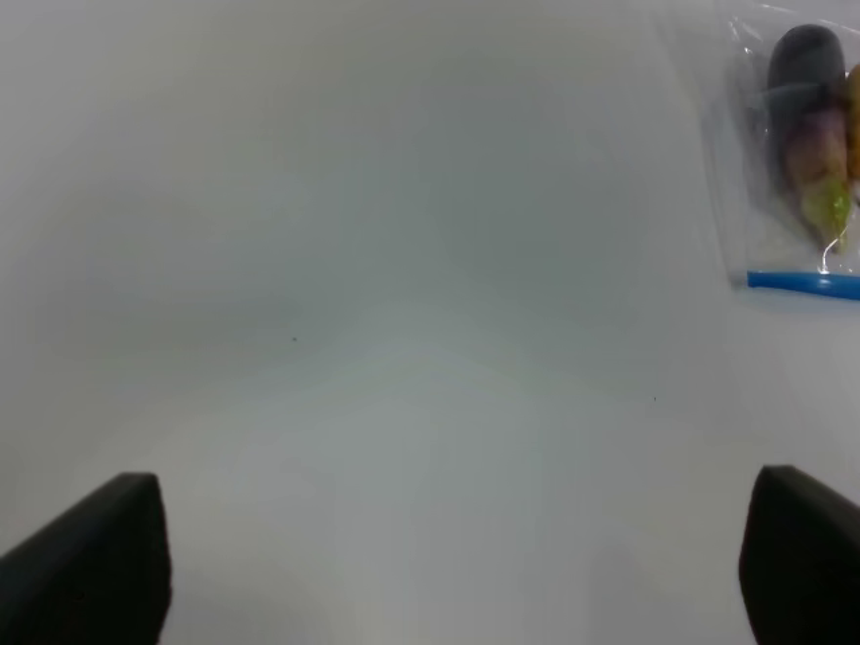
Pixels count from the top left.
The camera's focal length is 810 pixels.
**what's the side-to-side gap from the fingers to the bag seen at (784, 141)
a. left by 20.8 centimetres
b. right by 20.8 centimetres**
b. right by 20.8 centimetres

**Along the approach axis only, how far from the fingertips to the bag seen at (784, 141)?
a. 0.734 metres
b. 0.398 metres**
b. 0.398 metres

